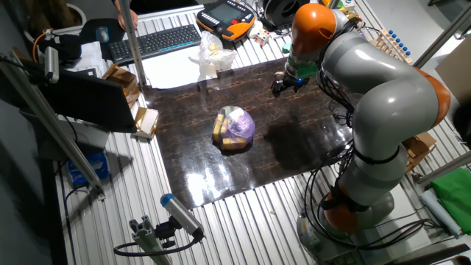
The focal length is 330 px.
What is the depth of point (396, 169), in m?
0.820
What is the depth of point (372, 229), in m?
0.977
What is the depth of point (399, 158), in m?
0.804
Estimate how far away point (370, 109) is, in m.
0.722
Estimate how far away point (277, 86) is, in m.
1.244
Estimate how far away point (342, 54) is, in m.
0.852
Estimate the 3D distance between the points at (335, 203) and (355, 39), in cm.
45.5
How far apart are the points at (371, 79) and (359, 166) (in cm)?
22.5
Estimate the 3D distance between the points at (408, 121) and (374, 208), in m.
0.357
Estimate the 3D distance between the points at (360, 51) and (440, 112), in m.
0.234
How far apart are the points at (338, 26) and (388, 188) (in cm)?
48.6
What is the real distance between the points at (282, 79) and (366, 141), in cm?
54.9
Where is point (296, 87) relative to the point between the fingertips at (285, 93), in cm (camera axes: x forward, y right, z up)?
-0.3, 4.1, 2.3
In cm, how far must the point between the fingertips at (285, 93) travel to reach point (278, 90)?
7.3
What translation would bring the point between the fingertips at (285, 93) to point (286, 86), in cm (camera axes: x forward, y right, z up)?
-8.4, -1.0, 1.5
